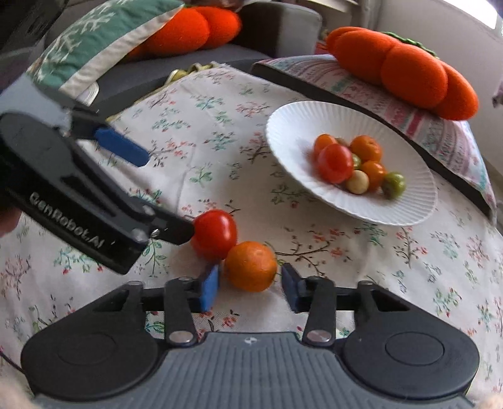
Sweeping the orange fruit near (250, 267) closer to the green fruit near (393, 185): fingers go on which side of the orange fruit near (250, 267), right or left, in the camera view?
left
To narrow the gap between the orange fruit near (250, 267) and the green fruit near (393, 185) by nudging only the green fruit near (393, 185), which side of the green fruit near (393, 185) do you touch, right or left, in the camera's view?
right
